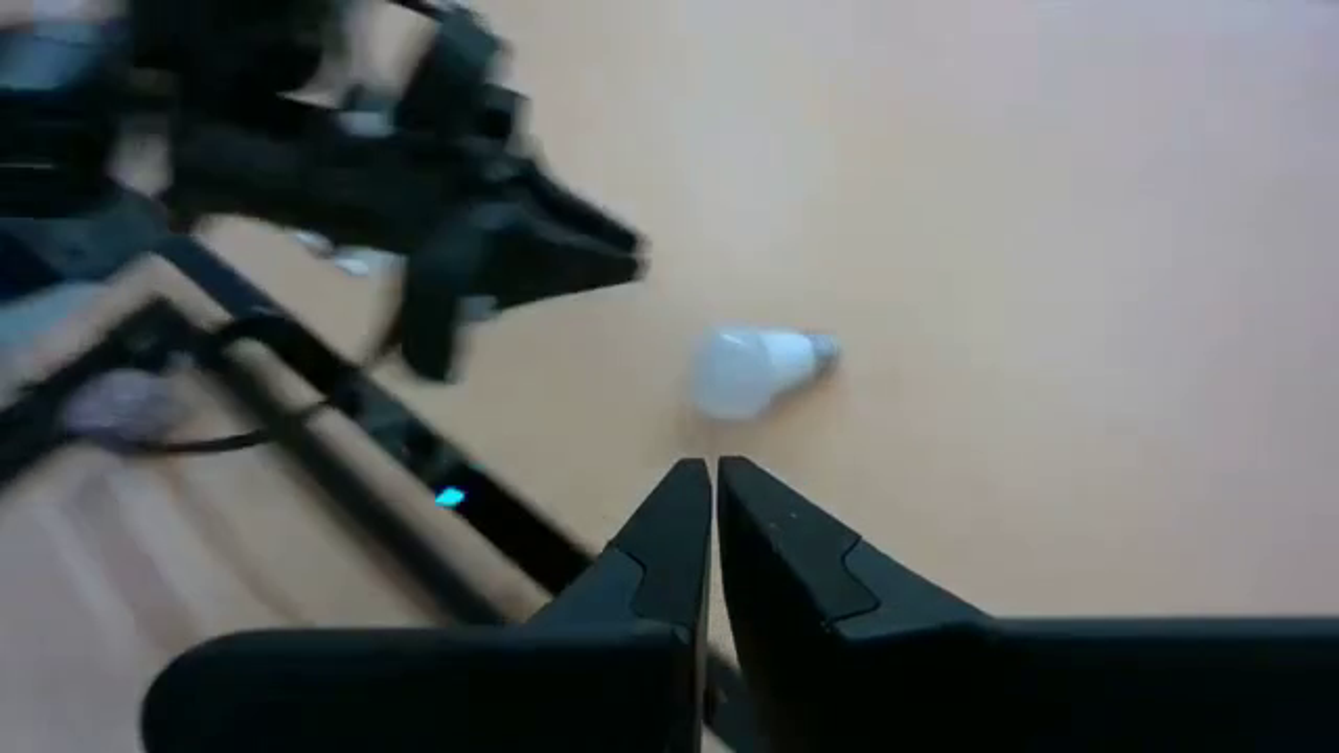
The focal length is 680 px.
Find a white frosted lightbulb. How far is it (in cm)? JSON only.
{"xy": [756, 362], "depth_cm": 40.7}
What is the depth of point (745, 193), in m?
0.572
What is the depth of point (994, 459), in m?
0.382
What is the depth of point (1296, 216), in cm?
45.3
